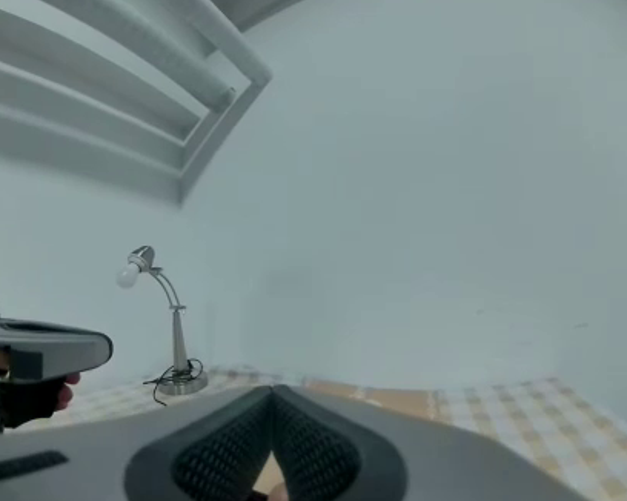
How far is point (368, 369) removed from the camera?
561 mm

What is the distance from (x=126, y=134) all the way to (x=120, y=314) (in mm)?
746

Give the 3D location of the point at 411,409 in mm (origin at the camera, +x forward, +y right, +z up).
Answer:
(410, 215, -321)

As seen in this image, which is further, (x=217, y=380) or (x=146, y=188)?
(x=146, y=188)

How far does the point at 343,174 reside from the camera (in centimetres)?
66.8

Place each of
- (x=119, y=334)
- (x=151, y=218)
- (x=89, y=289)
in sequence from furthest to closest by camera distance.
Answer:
(x=151, y=218)
(x=119, y=334)
(x=89, y=289)

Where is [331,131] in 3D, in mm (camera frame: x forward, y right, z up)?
(702, 64, 375)

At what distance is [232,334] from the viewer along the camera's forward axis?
2.392 feet

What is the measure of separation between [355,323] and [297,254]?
0.846 ft

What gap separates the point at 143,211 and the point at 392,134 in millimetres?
925

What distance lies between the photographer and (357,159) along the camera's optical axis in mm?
659

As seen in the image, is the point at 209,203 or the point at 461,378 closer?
the point at 461,378

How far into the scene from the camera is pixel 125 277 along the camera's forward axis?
1.297 feet

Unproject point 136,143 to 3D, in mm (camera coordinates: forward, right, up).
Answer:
(769, -733, 482)

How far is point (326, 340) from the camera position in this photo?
0.61m

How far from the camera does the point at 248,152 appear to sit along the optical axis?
819 millimetres

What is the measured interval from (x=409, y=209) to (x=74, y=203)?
102.3 cm

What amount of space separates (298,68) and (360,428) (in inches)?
41.99

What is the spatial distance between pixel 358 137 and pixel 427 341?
1.923ft

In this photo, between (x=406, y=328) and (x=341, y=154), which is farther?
(x=341, y=154)

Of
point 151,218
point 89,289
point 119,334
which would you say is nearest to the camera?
point 89,289

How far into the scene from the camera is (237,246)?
0.77 metres

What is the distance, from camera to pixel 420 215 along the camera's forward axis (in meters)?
0.58
